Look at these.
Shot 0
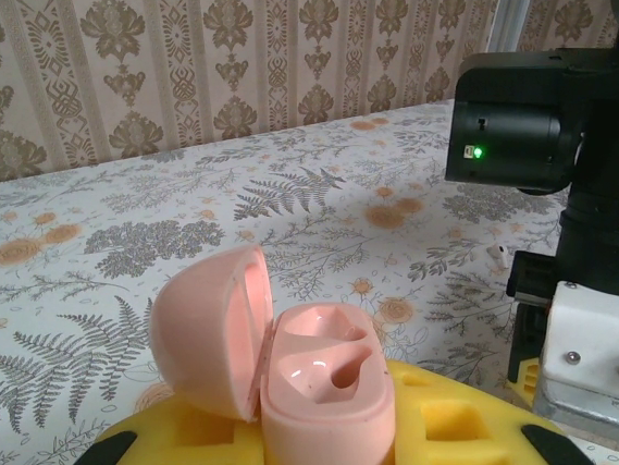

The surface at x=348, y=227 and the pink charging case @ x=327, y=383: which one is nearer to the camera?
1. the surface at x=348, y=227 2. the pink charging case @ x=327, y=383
2.
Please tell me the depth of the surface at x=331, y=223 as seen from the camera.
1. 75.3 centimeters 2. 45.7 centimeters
2.
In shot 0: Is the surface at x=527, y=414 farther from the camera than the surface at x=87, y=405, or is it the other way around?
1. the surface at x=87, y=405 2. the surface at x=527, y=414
1.
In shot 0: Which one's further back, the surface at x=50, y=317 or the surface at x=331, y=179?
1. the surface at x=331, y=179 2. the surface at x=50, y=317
1.
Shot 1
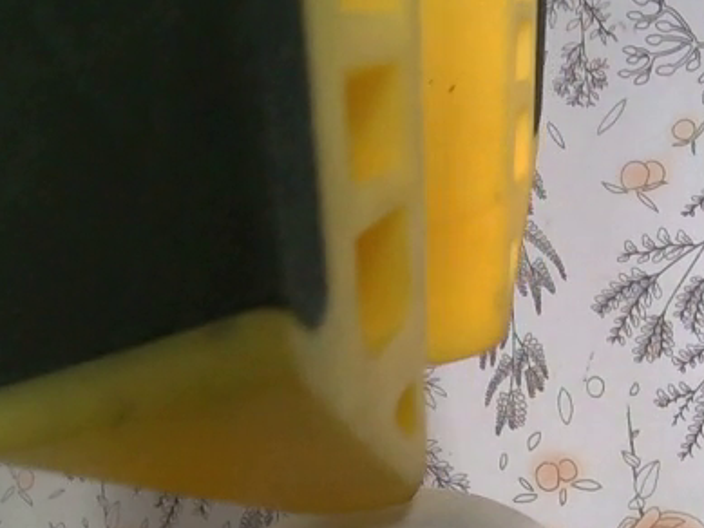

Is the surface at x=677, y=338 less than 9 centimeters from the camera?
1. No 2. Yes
1.
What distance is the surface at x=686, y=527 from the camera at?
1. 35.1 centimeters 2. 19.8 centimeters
2.
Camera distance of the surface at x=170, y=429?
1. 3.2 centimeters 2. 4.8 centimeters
2.
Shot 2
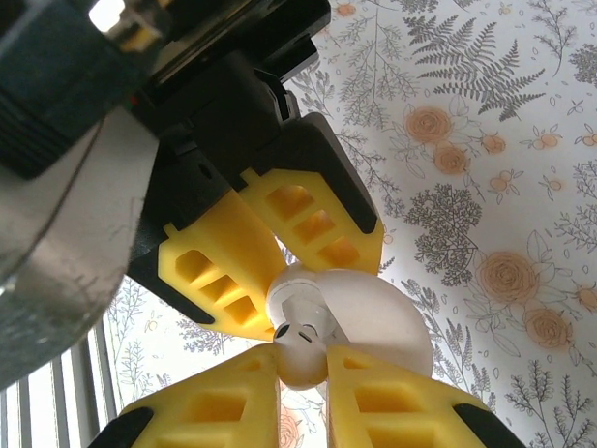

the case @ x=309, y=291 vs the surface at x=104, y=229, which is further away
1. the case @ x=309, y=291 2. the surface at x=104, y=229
1.
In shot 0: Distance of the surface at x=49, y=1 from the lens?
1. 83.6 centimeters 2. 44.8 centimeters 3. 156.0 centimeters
2.
